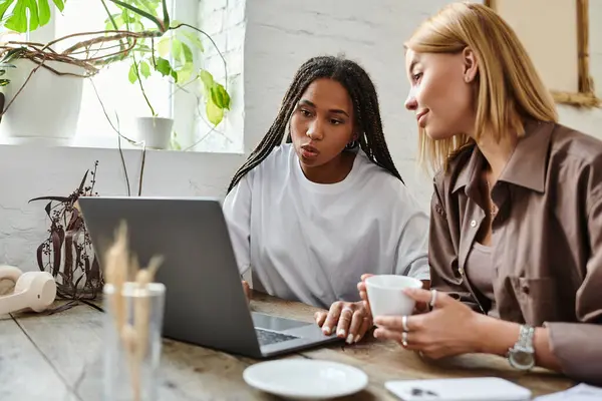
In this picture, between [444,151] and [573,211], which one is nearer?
[573,211]

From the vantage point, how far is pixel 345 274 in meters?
1.60

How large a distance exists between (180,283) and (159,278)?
5 centimetres

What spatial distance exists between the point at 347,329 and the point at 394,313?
0.15 m

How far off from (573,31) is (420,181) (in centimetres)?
94

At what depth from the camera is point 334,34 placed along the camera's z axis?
2.03 metres

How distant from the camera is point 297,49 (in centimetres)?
196

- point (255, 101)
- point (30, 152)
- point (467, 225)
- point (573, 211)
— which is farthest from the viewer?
point (255, 101)

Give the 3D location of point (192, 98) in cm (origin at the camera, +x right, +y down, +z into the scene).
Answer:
(-36, -33, 208)

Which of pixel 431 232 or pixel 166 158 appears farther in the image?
pixel 166 158

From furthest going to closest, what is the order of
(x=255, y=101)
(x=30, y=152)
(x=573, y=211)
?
(x=255, y=101) > (x=30, y=152) > (x=573, y=211)

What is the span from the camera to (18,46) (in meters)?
1.64

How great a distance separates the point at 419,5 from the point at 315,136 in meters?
0.91

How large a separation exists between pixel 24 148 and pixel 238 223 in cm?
56

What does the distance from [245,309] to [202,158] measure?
998 mm

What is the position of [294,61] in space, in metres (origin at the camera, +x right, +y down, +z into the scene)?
(-0.02, -0.43, 1.95)

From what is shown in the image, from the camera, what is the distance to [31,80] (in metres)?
1.62

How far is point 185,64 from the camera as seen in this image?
78.2 inches

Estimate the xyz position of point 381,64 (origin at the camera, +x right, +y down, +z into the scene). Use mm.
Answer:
(268, -450, 2105)

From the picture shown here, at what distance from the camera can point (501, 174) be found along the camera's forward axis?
114cm

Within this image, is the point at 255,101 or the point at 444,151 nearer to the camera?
the point at 444,151

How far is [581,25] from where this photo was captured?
2527 millimetres

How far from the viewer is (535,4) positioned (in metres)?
2.42
